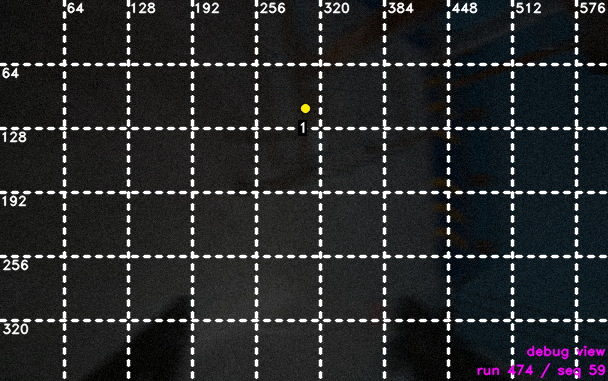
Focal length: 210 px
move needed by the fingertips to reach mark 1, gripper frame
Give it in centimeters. right 0.9 / up 6.6 / forward 9.5
